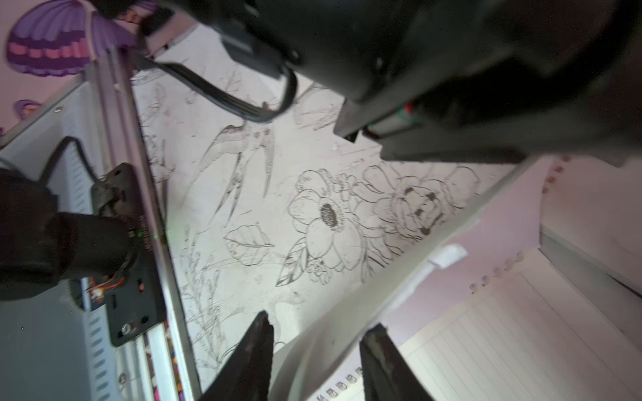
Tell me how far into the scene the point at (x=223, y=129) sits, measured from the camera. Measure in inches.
10.9 inches.
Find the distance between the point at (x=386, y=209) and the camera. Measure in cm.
20.7 centimetres.
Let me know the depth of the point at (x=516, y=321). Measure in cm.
16.6 centimetres.
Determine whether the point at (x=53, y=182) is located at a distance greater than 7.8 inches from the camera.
Yep.
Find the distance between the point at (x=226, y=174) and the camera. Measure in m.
0.263 metres.
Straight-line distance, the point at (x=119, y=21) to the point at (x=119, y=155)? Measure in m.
0.208 metres.
